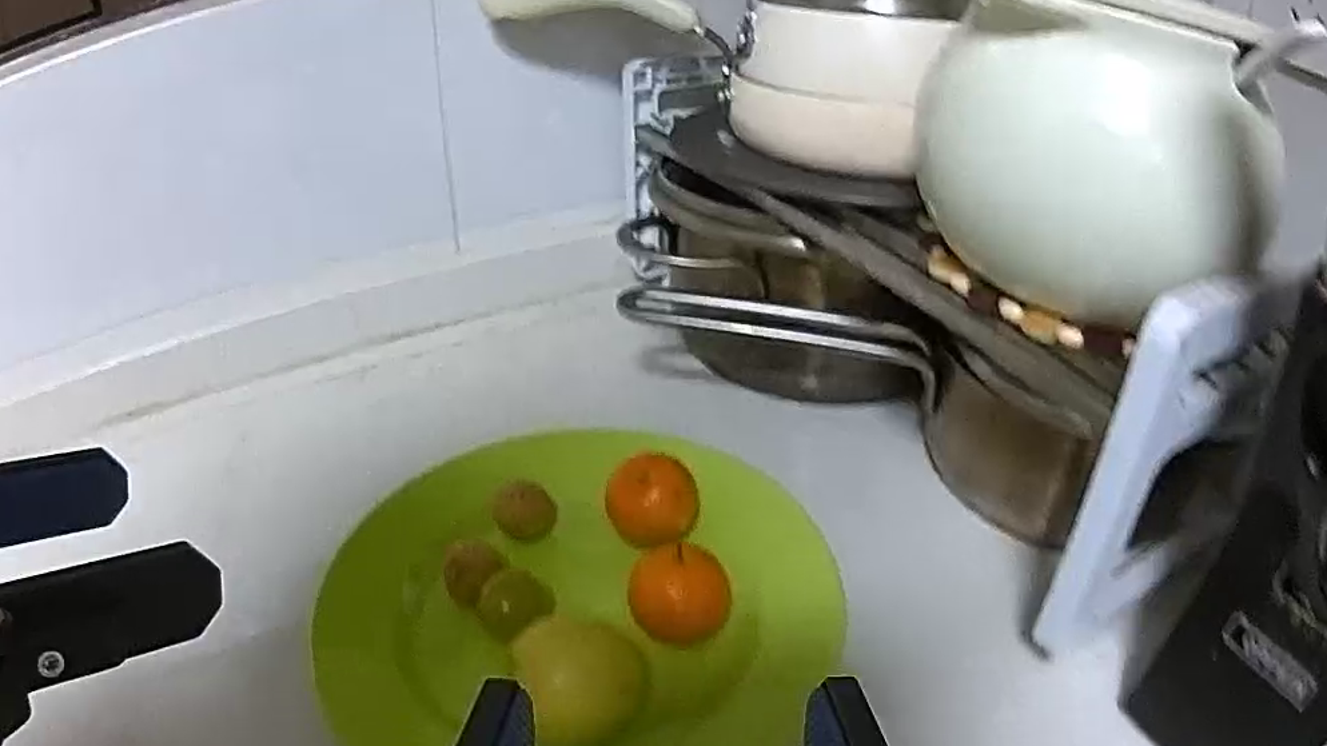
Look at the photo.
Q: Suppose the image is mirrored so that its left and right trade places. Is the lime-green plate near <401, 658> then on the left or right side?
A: right
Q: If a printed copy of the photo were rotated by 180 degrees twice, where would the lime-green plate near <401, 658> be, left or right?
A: left
